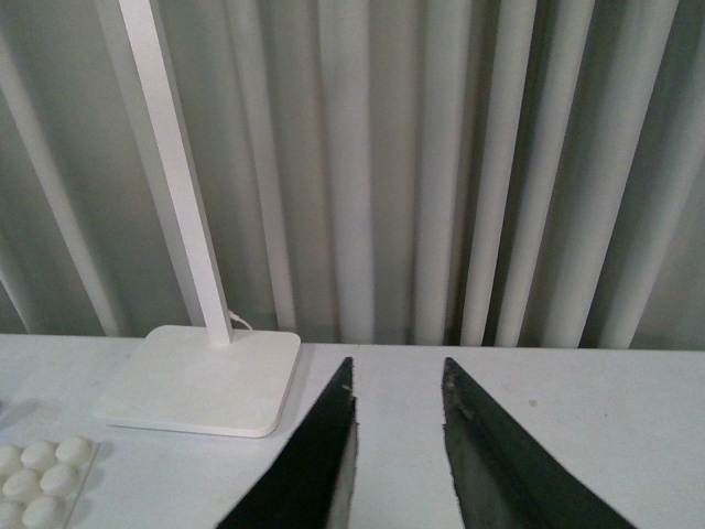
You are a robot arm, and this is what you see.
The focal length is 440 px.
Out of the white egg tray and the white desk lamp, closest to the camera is the white egg tray.
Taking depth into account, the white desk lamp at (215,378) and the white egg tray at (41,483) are 0.180 m apart.
